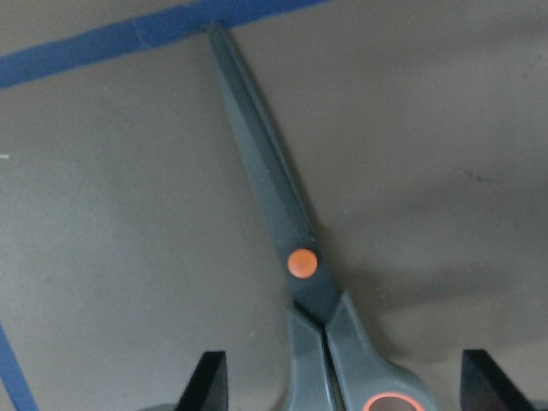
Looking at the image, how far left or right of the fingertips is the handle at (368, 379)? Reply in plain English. The arm's lateral step to align the jaws with the handle at (368, 379) is 1.0 cm to the right.
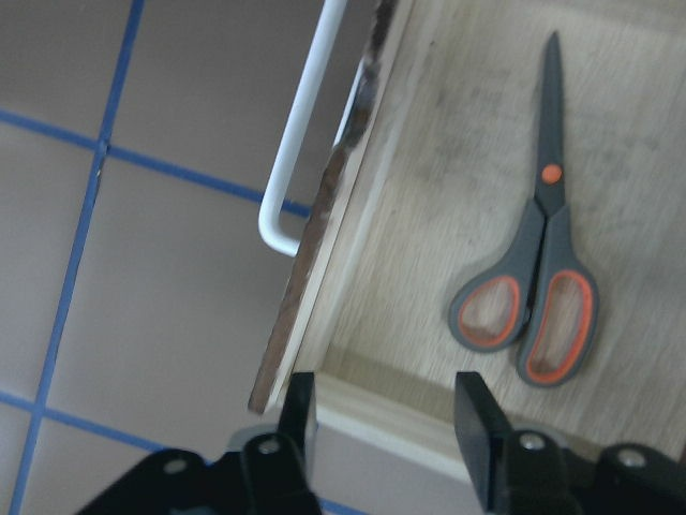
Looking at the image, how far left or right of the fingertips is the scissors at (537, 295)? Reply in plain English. The arm's lateral step to align the jaws with the scissors at (537, 295) is 9.2 cm to the right.
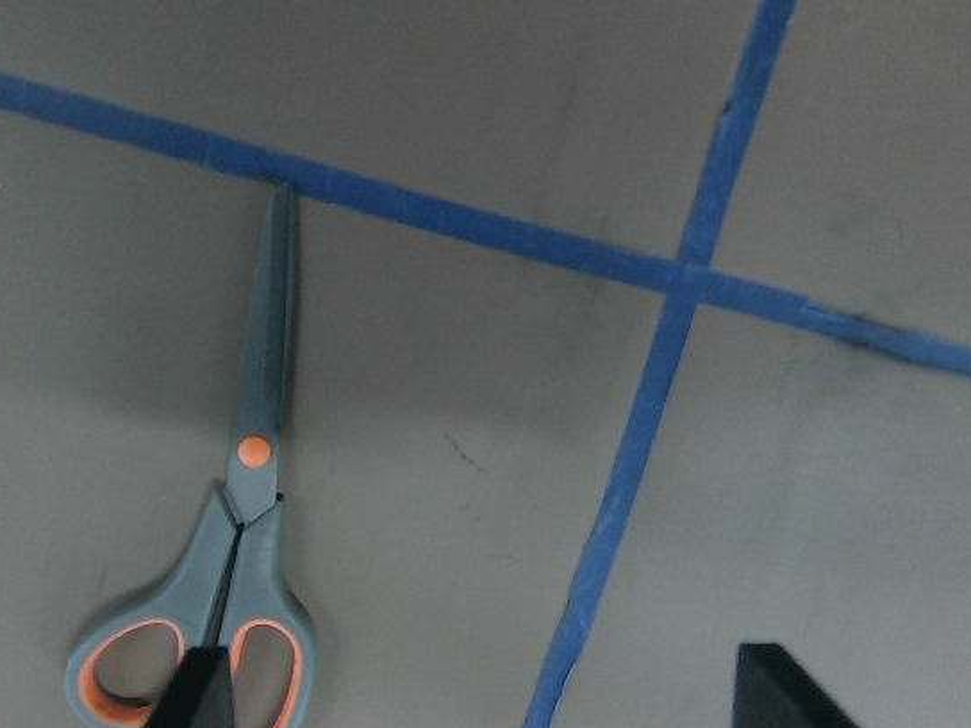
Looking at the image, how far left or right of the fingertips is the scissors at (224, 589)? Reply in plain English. The arm's lateral step to align the jaws with the scissors at (224, 589) is 7.4 cm to the left.
